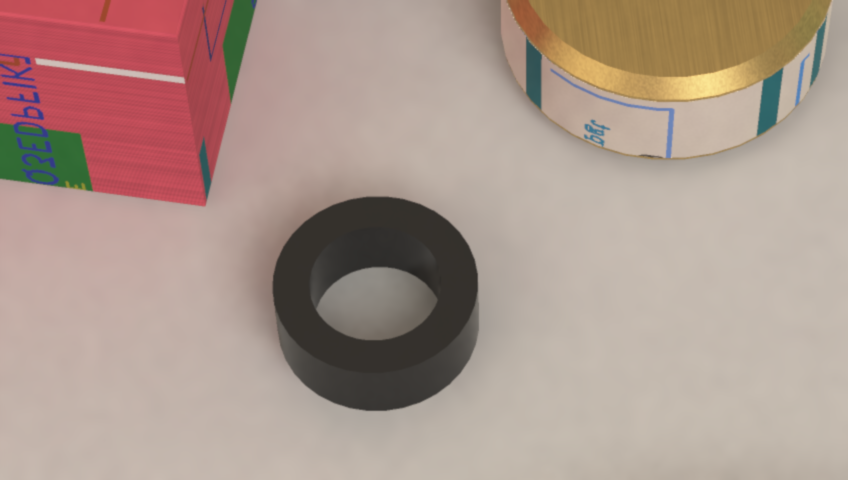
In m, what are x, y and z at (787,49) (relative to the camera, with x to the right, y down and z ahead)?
(0.090, -0.047, 0.758)

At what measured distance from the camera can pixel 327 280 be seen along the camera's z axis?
2.492 ft

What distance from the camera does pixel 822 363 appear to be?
748mm

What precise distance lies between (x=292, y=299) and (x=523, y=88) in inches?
3.59

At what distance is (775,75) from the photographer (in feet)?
2.488

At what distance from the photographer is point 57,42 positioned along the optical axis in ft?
2.375

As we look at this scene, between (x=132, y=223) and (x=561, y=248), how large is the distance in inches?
4.28

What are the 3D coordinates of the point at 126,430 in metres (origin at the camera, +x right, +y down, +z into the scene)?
(-0.072, 0.046, 0.744)

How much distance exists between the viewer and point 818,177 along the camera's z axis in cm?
77.7

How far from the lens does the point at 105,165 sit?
2.518 ft

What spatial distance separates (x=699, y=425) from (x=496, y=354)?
0.174 feet

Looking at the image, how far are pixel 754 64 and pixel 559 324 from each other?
0.080 meters

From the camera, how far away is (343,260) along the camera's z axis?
2.489 ft

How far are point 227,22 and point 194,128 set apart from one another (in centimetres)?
3.7

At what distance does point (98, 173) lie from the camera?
2.531ft

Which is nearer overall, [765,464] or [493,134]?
[765,464]

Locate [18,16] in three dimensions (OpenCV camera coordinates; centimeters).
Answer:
(-9.5, -5.2, 71.8)

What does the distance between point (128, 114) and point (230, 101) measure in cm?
5.1

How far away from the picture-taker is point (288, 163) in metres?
0.783
